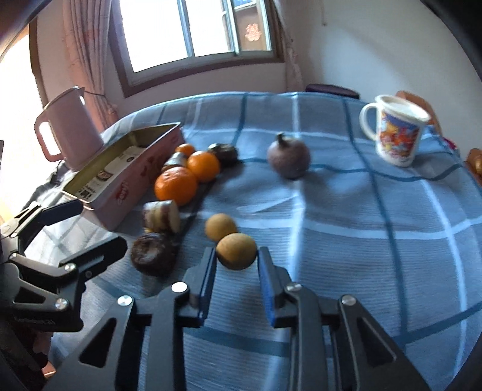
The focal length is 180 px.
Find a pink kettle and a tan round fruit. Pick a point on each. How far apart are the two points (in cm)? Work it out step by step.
Pink kettle: pixel (87, 143), depth ≈ 36.0 cm
Tan round fruit: pixel (236, 250), depth ≈ 11.2 cm
Gap across the image ≈ 45.0 cm
Depth gap = 36.0 − 11.2 = 24.8 cm
Total distance = √(gap across the image² + depth gap²) = √(45.0² + 24.8²) = 51.4 cm
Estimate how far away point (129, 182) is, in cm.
20.2
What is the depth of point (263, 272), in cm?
9.1
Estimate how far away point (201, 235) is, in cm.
16.6
